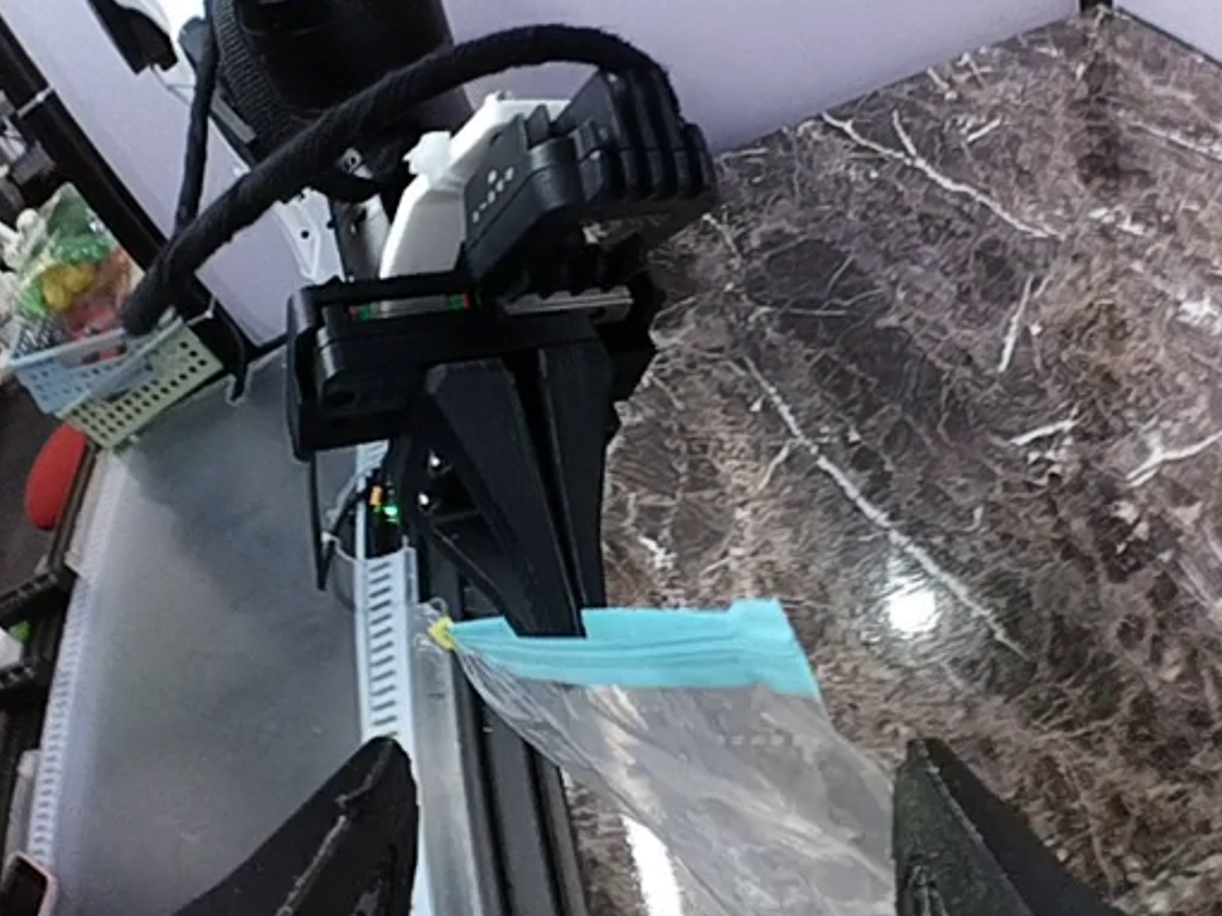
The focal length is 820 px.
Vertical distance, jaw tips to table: 29.4 cm
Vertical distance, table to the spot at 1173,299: 0.0 cm
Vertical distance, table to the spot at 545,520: 25.2 cm
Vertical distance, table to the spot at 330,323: 30.3 cm
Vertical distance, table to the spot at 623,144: 32.9 cm
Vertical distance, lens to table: 39.1 cm
